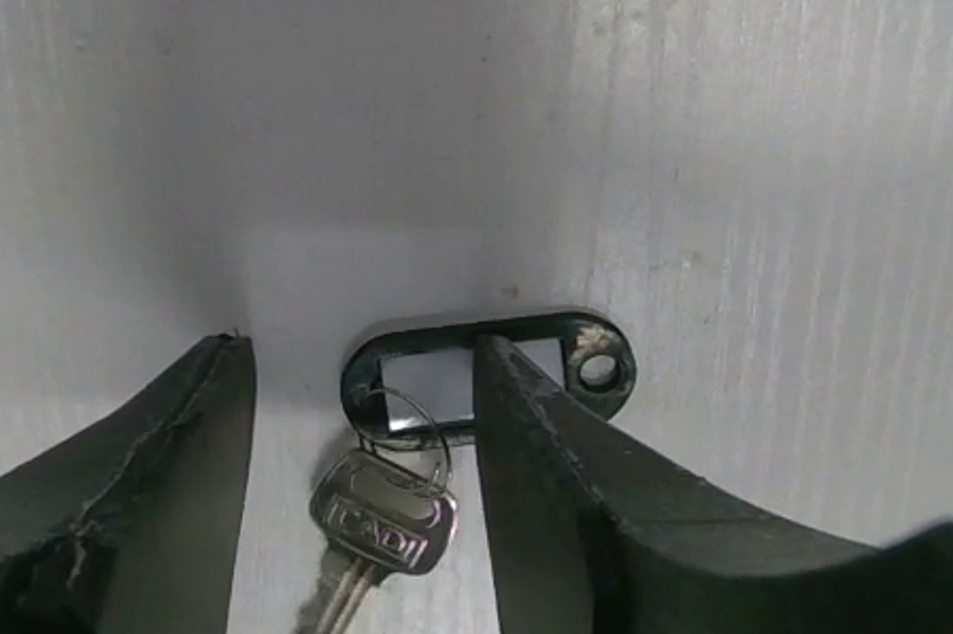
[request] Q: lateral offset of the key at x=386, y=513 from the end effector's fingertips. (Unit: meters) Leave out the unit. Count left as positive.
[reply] -0.004
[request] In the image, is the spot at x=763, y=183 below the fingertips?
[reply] no
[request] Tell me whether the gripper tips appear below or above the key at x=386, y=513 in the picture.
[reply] above
